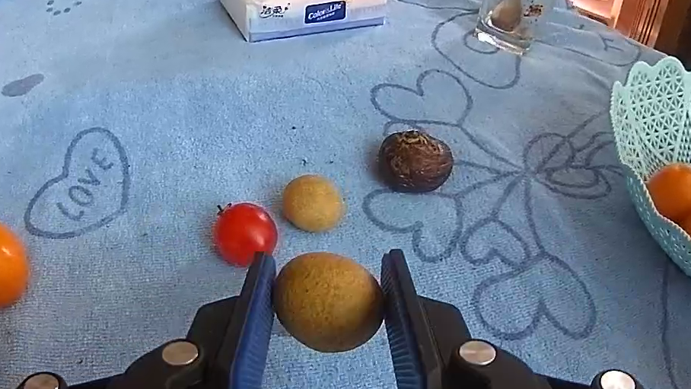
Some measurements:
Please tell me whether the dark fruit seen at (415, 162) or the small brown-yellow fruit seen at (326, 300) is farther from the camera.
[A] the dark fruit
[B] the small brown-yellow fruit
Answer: A
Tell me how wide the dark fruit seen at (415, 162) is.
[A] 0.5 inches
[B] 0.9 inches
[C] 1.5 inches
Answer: C
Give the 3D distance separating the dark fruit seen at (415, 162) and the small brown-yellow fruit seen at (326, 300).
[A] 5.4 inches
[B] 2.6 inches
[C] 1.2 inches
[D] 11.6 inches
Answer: A
